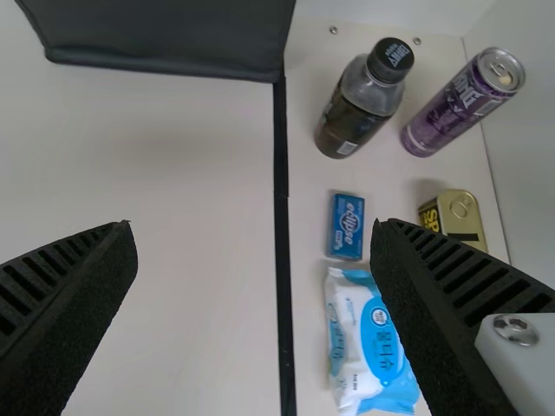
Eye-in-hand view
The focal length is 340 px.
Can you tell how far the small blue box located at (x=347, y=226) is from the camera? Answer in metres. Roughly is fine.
0.41

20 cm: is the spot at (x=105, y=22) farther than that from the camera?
Yes

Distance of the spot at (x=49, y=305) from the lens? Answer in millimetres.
73

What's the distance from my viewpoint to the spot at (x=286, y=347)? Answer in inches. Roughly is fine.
15

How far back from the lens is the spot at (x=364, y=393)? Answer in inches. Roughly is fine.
13

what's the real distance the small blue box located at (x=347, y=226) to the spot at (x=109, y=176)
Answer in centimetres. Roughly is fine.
29

